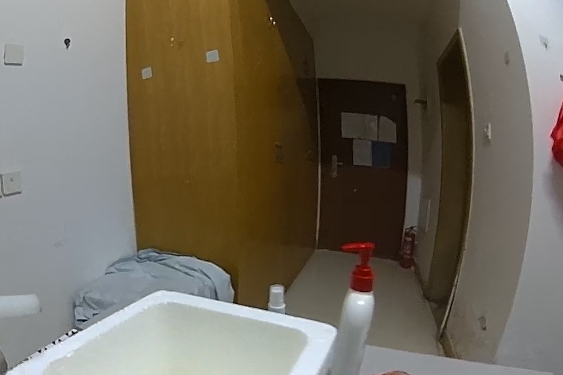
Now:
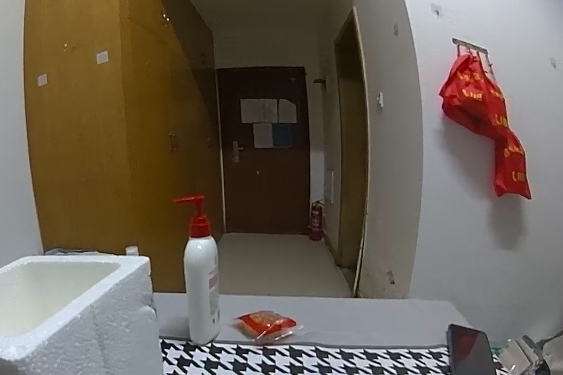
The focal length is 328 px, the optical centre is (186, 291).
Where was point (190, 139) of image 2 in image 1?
[293, 150]
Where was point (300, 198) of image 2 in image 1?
[394, 222]
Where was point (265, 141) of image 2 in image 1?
[364, 159]
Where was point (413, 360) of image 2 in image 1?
out of view
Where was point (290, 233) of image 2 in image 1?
[380, 257]
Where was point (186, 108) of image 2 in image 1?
[291, 117]
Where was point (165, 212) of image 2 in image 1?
[266, 224]
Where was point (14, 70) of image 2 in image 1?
[116, 61]
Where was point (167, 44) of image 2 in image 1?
[274, 49]
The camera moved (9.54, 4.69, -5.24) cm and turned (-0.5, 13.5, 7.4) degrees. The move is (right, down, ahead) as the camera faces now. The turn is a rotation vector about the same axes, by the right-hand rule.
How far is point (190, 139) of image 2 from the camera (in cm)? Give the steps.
In image 1: (293, 150)
Lens distortion: too large to triangulate
Estimated depth ≈ 239.2 cm
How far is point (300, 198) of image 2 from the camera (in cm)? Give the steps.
In image 1: (394, 222)
Lens distortion: too large to triangulate
Estimated depth ≈ 361.1 cm
